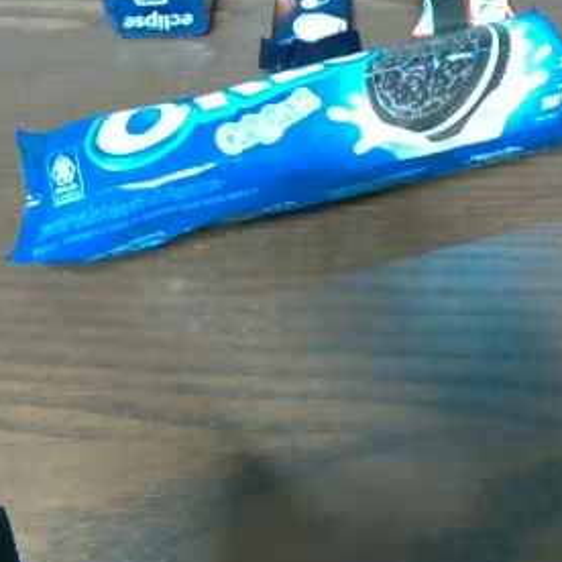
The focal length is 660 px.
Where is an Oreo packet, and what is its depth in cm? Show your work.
Location: (359, 123)
Edges: (281, 73), (312, 204)
Span in the image = √((312 − 281)² + (204 − 73)²) = 135 px
Physical span ≈ 4.0 cm
Depth = focal length × physical span / span in the image = 660 × 4.0 / 135 = 19.6 cm
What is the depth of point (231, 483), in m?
0.183
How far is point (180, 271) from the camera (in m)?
0.217
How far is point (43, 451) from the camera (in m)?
0.191
